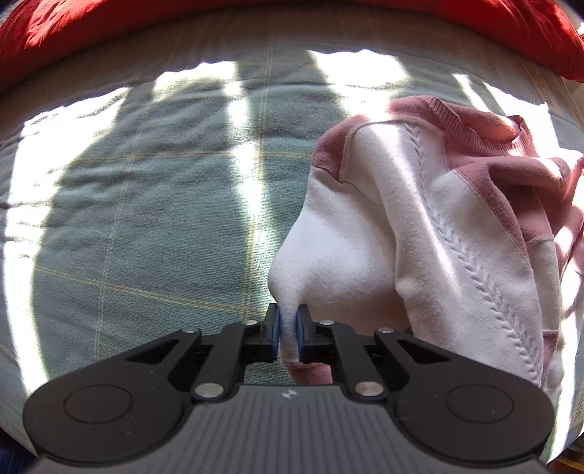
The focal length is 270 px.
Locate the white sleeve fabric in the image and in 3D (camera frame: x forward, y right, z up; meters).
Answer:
(329, 255), at (0.176, 0.026, -0.006)

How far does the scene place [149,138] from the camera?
28.0 cm

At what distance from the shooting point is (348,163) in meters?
0.223

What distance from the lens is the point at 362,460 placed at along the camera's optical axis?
3.7 centimetres

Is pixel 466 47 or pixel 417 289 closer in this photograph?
pixel 417 289

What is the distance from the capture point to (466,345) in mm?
165

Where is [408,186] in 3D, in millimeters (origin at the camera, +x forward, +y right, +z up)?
(200, 96, 47)

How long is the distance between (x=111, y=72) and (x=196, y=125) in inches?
10.07

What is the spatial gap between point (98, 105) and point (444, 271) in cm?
49.2

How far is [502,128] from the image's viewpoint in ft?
0.793

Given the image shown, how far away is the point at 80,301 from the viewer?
23.8cm

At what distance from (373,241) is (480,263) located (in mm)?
115

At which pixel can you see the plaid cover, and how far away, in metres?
(146, 204), 0.261 metres

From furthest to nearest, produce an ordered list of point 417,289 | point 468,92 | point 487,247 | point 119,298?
point 468,92, point 119,298, point 487,247, point 417,289

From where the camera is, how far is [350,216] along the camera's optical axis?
7.94 inches

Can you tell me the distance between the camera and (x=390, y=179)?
8.05 inches

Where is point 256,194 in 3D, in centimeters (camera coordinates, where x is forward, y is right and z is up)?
(25.7, -3.1, 4.9)

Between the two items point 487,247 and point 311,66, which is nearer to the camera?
point 487,247

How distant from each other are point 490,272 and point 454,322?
0.073 meters
